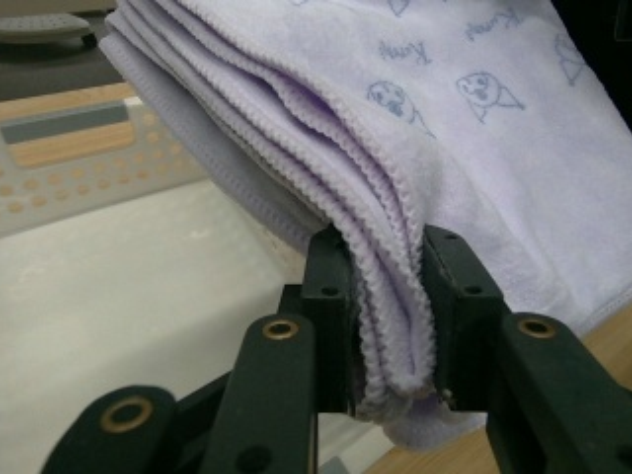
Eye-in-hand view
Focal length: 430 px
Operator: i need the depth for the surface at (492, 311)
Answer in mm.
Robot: That's 73 mm.
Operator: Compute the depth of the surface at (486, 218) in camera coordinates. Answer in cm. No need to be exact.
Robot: Approximately 12 cm.
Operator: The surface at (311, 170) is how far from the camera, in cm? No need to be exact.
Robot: Close to 9 cm.
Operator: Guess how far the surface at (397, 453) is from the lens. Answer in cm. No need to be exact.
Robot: About 25 cm from the camera.
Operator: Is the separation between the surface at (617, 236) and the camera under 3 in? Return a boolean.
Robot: false
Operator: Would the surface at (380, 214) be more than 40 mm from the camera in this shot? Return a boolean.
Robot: true
